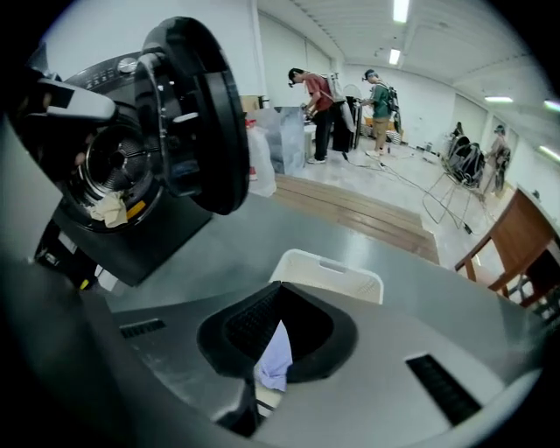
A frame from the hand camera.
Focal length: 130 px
How far back from the lens is point (328,268)? 11.9 inches
Which one's nearer, point (311,161) or point (279,238)? point (279,238)
Is point (399,150) nearer to the camera than point (206,223), or the other way round? point (206,223)
the depth at point (165,251)? 20.1 inches
Measure point (165,251) to point (279,238), straight line. 22.0 inches
What distance separates point (259,155) from the camera? 30.9 inches
Point (399,150) to point (311,161), how far? 130.6 inches
